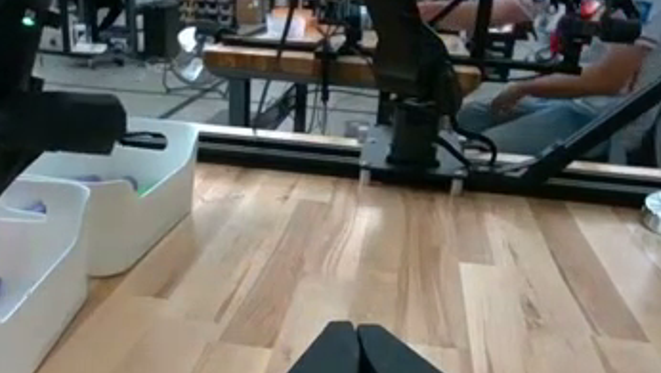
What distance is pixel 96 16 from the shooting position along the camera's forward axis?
180.50 inches

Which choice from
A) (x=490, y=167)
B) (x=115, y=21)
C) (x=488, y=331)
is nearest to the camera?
(x=488, y=331)

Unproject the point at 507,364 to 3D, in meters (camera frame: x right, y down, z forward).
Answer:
(0.117, 0.118, 0.404)

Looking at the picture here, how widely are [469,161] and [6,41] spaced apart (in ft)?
1.774

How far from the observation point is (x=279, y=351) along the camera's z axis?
401 millimetres

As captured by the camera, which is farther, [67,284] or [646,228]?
[646,228]

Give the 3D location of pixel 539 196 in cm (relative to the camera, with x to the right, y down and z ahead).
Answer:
(24.4, 1.3, 73.4)

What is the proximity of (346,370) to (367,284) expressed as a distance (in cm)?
42.2

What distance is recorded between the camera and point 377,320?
1.460 ft

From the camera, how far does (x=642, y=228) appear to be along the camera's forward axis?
26.11 inches

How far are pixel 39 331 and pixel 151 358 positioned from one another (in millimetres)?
69

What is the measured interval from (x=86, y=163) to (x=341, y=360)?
0.608 meters

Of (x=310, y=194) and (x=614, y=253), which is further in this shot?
(x=310, y=194)

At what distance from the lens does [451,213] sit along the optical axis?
0.661 meters

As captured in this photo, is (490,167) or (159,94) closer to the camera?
(490,167)

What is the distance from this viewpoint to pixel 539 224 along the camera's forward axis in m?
0.649

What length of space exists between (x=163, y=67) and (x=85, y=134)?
451.5cm

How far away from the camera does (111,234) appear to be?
18.23 inches

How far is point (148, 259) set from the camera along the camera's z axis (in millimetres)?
512

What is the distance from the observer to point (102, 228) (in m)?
0.453

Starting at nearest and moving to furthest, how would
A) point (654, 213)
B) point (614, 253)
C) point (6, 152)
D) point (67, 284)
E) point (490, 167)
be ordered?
point (6, 152), point (67, 284), point (614, 253), point (654, 213), point (490, 167)

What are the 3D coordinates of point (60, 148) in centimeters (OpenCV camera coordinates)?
(-15.5, -2.1, 35.2)

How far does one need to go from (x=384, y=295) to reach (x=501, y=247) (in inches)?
6.30
